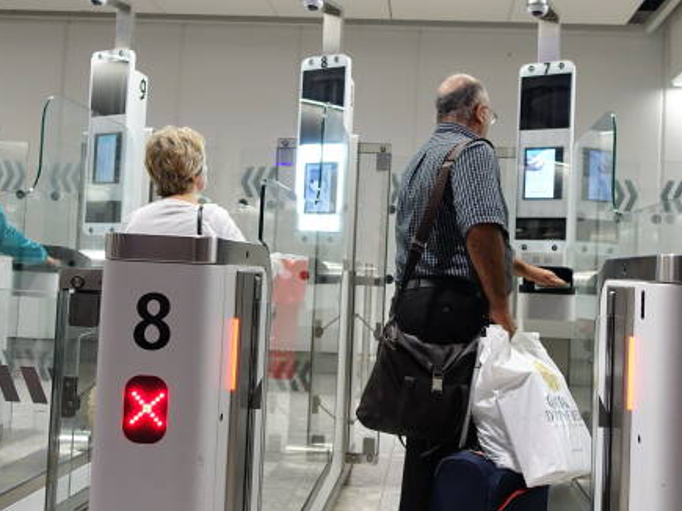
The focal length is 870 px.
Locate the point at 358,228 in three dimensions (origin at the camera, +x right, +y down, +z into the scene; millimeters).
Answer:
(87, -139, 4420)

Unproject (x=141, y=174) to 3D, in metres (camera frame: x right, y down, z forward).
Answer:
(-1.04, -0.42, 4.55)

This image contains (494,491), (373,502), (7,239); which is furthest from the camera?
(373,502)

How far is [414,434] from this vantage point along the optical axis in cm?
220

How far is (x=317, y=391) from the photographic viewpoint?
337 centimetres

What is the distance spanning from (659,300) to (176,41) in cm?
691

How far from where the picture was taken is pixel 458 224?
2.22 m

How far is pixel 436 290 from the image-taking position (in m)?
2.23

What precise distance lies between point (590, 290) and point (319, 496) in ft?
4.72

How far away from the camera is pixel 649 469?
63.1 inches

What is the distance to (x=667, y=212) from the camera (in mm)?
4731

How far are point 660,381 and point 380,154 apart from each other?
2976 mm

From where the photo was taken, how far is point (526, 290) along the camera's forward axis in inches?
146

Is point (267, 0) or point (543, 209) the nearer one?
point (543, 209)

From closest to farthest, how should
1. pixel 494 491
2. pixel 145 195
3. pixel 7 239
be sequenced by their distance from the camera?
pixel 494 491, pixel 7 239, pixel 145 195

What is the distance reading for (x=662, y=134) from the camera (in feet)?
24.5

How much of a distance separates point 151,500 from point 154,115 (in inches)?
266

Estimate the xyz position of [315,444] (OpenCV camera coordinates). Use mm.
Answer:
(-97, 730, 3360)

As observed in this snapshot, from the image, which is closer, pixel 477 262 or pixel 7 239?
pixel 477 262

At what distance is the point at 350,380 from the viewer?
4.24 m

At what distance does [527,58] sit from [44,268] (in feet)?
18.0

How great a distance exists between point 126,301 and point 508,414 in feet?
3.31

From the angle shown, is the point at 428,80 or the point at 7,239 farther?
the point at 428,80
